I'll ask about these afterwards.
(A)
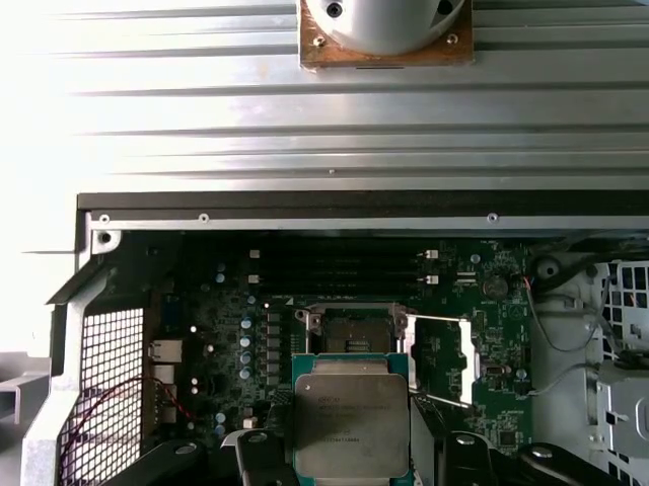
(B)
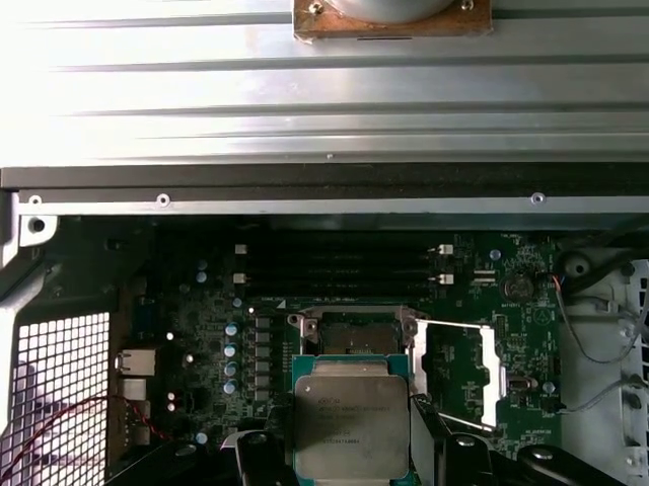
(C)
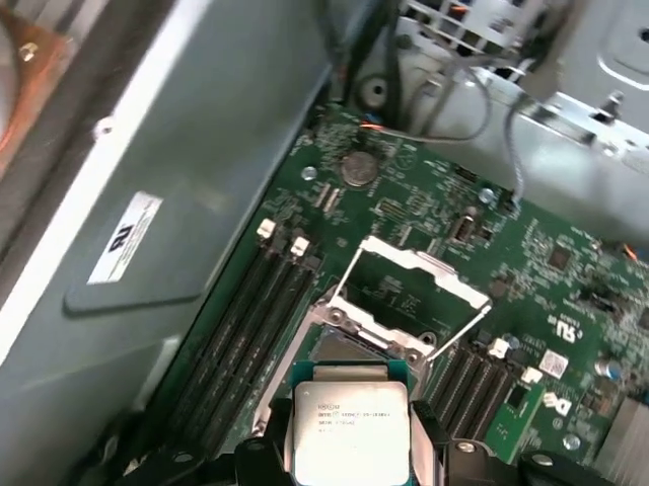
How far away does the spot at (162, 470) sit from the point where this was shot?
about 100 mm
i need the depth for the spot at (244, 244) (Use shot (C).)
about 227 mm
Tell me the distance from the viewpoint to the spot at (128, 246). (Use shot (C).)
about 124 mm
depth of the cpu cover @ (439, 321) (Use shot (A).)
about 333 mm
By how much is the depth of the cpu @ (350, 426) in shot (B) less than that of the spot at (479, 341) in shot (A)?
180 mm
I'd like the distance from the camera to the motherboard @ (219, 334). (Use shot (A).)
about 338 mm
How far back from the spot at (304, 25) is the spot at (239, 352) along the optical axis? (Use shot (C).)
about 57 mm
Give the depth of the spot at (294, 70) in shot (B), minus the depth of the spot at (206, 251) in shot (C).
134 mm
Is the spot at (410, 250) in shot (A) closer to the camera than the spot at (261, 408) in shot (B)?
no
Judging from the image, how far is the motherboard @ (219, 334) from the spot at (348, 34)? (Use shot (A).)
about 282 mm
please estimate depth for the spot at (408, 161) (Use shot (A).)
about 366 mm
